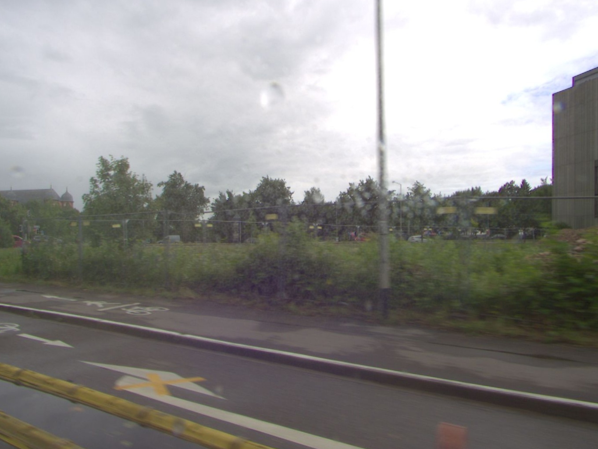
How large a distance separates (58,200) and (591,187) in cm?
7290

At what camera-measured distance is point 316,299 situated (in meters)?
8.45

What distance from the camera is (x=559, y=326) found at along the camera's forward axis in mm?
6295

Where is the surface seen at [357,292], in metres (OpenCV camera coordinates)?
(1.06, 1.21, 7.94)

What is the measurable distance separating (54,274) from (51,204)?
8.53 feet

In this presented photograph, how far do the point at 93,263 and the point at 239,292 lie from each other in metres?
5.35

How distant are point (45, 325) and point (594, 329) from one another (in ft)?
28.2

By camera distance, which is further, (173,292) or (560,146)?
(560,146)

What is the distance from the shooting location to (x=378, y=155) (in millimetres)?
7388

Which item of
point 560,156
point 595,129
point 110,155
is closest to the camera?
point 110,155

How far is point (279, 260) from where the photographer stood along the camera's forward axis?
8.85 meters

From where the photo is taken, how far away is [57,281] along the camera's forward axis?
1265 centimetres

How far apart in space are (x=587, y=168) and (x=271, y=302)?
73.2m

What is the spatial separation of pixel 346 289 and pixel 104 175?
17.4 meters

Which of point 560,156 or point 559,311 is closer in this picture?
point 559,311

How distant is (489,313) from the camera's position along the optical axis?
6871 millimetres

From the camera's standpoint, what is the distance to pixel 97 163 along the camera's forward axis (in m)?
21.0

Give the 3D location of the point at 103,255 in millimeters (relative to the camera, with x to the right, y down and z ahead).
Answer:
(-5566, 848, 11987)

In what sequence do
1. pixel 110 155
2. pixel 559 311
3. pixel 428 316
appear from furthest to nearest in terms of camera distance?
pixel 110 155 > pixel 428 316 > pixel 559 311

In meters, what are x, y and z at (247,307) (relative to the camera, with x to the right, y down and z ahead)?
(-1.03, 1.59, 8.51)

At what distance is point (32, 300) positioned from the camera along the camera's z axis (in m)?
9.48

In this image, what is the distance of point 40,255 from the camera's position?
13.8 meters

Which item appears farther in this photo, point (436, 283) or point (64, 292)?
point (64, 292)
